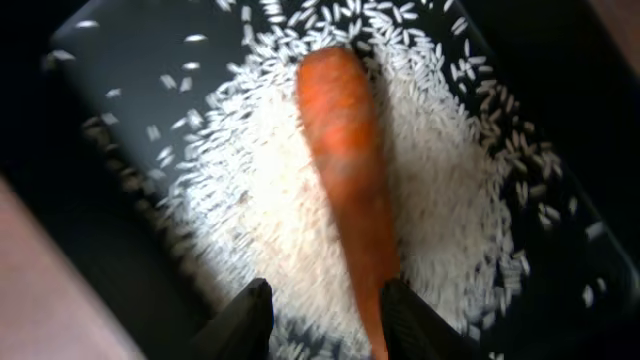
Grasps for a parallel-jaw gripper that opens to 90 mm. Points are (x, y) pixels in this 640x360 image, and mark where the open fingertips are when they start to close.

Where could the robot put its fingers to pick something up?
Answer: [[299, 201], [414, 174]]

